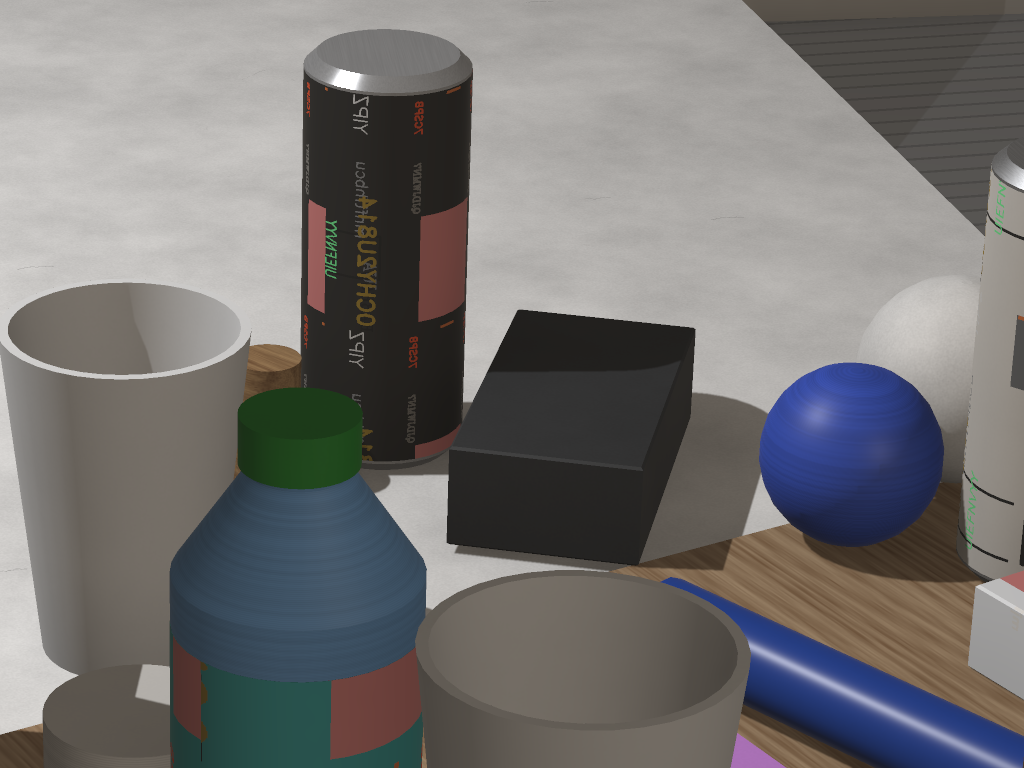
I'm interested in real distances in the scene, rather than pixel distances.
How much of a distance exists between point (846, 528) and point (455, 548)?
0.396 feet

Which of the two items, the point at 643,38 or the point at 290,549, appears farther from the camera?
the point at 643,38

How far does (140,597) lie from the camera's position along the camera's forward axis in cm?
102.2

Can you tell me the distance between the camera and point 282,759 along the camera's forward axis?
872 mm

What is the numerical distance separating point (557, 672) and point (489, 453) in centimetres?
23.6

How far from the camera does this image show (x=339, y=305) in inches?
45.05

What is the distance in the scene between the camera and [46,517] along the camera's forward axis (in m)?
1.02

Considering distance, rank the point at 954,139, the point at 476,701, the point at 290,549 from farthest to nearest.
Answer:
the point at 954,139, the point at 290,549, the point at 476,701

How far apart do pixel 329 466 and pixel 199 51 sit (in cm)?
69.9

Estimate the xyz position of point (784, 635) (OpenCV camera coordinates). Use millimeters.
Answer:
(76, 70, 1015)

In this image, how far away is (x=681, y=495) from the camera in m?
1.16

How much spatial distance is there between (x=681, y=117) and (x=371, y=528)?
63.4 centimetres

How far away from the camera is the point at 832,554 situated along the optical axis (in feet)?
3.67

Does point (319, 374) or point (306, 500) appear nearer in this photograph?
point (306, 500)

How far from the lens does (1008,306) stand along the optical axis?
106.2cm

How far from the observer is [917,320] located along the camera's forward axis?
1.14 m

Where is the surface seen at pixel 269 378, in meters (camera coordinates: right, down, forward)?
(-0.076, -0.002, 1.132)
